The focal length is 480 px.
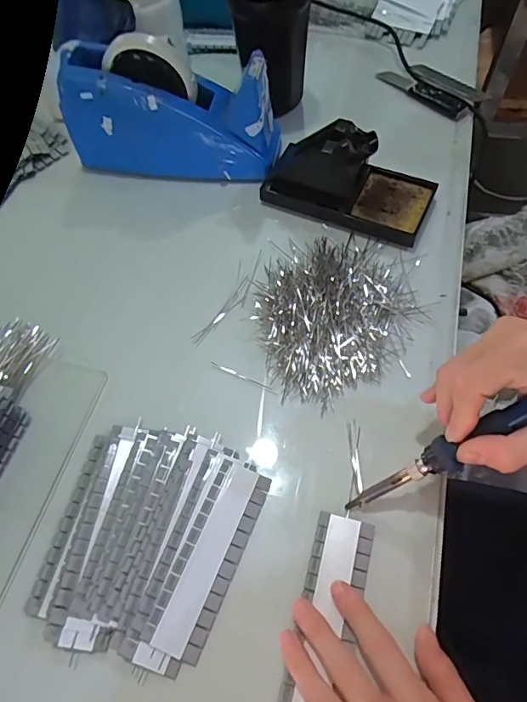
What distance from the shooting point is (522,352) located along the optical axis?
0.870 ft

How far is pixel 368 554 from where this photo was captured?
12.93 inches

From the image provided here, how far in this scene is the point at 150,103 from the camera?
1.494 feet

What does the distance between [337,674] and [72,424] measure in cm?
26.3

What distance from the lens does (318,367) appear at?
1.294ft

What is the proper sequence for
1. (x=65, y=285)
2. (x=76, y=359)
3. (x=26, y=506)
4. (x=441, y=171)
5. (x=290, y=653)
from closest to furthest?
(x=290, y=653), (x=26, y=506), (x=76, y=359), (x=65, y=285), (x=441, y=171)

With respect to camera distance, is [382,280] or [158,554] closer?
[158,554]

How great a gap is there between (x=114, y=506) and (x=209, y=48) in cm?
57.2

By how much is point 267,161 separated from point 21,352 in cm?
30.2

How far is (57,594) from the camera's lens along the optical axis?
0.318m

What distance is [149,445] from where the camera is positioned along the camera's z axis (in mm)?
367

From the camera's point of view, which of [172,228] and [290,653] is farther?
[172,228]

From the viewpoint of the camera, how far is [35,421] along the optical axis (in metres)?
0.393

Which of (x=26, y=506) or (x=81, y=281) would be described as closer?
(x=26, y=506)

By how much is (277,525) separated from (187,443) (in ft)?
0.297

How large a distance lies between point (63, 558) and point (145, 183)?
37.3cm

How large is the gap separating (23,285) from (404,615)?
16.38 inches

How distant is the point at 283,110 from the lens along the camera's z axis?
1.856 ft

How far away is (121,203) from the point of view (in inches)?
20.04

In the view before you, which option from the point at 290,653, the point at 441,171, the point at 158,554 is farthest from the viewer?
the point at 441,171

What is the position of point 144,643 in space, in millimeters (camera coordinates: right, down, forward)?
(-75, 185, 304)

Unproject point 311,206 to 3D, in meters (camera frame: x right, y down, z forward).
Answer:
(0.047, -0.142, 0.473)

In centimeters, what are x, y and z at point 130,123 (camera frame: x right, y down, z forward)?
(-13.1, -22.4, 47.3)
